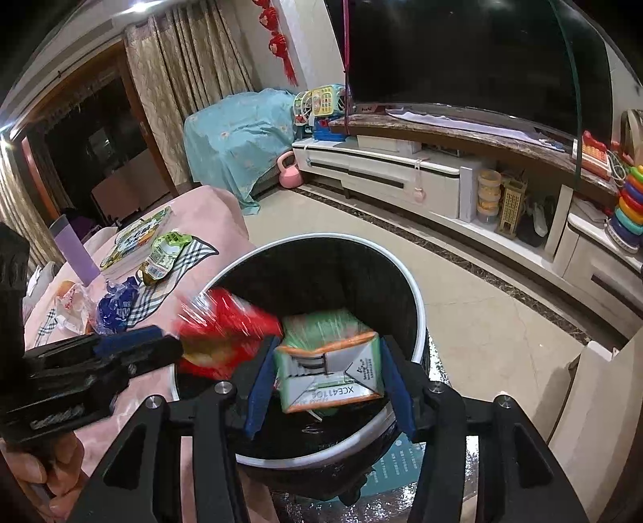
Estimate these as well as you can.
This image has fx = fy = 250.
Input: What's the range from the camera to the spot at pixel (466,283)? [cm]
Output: ~74.8 centimetres
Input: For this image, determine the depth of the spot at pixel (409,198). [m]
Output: ~0.962 metres
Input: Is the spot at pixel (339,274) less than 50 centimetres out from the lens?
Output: yes
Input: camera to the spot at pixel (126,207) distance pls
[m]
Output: ~2.708 metres
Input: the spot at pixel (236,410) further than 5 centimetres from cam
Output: yes
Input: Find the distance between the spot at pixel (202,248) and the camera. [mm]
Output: ~327 millimetres
